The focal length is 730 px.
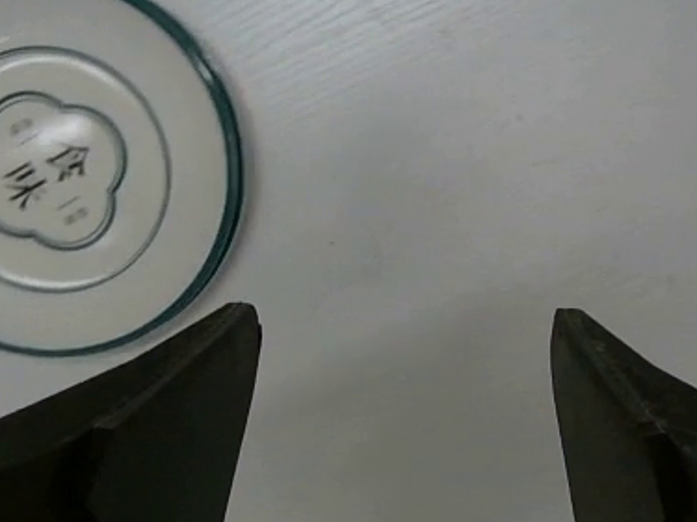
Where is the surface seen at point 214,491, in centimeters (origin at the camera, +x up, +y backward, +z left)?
(-4.0, -13.0, 2.3)

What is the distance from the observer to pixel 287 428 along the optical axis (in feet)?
1.264

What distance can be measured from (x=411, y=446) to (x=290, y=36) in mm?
215

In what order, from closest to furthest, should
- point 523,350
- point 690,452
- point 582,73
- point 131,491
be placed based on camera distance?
1. point 690,452
2. point 131,491
3. point 582,73
4. point 523,350

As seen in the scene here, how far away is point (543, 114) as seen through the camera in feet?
1.139

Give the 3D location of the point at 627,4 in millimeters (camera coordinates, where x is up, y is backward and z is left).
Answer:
(123, -335, -134)

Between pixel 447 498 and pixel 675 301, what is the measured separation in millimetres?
157

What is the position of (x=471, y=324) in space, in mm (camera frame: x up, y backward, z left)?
(-32, -368, -63)

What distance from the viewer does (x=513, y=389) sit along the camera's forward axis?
1.221 feet

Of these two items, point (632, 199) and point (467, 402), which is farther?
point (467, 402)

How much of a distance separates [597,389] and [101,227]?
12.15 inches

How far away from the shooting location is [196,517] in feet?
0.392

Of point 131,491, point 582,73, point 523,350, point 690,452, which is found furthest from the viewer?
point 523,350

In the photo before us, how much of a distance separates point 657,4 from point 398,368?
0.220m

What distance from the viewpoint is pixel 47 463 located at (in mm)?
77

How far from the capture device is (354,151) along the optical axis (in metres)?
0.358

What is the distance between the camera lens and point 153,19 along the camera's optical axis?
345mm

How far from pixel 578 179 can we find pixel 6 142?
27.9cm

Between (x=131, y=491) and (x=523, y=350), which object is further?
(x=523, y=350)

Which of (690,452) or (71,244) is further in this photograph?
(71,244)

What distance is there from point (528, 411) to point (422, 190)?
127mm

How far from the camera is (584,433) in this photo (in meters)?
0.115

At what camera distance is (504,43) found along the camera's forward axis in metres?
0.343
